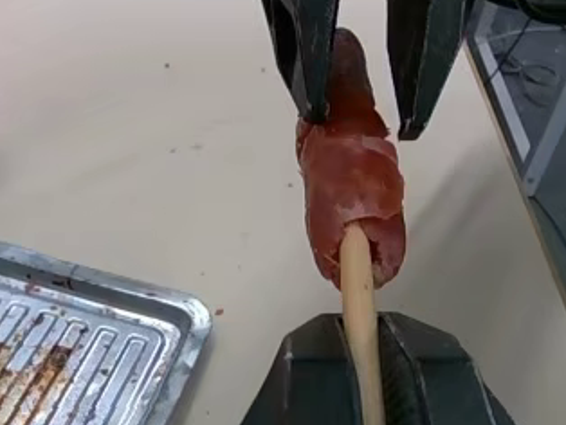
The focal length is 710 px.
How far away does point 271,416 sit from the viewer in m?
0.07

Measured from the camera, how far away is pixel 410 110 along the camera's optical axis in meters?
0.14

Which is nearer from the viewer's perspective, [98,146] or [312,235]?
[312,235]

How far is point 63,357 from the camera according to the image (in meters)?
0.26

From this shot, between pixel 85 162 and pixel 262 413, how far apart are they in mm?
314

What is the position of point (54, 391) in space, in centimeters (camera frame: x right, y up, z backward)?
(-8.2, -6.4, -25.1)

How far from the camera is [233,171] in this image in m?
0.37

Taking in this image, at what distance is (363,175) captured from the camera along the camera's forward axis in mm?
120

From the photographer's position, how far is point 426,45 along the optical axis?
0.14m

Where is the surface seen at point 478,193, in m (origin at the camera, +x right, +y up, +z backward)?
(0.099, 0.009, -0.363)

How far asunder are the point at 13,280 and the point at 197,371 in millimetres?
89

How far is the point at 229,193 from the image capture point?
35.4cm

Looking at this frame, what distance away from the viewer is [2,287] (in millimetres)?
289

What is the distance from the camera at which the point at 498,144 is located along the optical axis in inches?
15.75

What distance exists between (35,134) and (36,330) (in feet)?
0.48

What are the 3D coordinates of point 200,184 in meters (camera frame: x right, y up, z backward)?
(-0.041, 0.013, -0.358)

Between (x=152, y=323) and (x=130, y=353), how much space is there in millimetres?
17

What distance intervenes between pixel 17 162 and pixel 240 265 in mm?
135

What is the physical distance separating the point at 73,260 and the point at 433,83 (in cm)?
21.5
